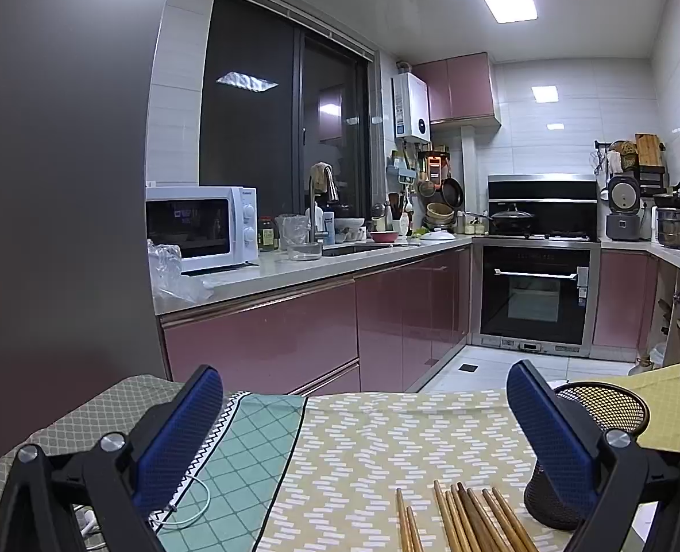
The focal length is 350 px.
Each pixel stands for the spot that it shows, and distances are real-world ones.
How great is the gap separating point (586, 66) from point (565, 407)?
3213 mm

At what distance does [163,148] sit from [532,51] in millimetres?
2713

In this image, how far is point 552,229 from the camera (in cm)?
225.2

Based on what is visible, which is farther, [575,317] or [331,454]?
[575,317]

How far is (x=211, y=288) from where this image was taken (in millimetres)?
768

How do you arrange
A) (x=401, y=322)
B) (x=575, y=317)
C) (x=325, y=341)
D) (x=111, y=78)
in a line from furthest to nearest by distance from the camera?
(x=575, y=317) > (x=401, y=322) > (x=325, y=341) > (x=111, y=78)

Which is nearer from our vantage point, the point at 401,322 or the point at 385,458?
the point at 385,458

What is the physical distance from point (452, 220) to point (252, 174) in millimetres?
1764

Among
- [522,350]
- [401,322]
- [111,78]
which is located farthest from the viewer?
[522,350]

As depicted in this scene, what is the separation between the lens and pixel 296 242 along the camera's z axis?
5.409ft

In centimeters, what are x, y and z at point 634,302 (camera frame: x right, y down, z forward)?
(185.4, 18.7, 165.7)

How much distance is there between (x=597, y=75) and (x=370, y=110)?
193.6cm

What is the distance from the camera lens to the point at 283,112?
176.1 cm

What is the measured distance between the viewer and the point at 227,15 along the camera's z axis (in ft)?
4.382

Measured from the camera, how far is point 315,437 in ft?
1.168

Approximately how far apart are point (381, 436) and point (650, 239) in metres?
2.573

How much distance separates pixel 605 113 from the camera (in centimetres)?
197.1

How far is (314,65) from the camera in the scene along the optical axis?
1926 mm

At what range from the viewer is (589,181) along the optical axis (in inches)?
82.58

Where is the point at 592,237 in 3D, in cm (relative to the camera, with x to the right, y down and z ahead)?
(181.2, -26.5, 206.2)

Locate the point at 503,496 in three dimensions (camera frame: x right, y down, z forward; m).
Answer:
(0.139, 0.196, 0.241)

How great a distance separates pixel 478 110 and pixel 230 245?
226.2 centimetres

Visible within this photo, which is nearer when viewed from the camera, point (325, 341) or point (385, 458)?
point (385, 458)
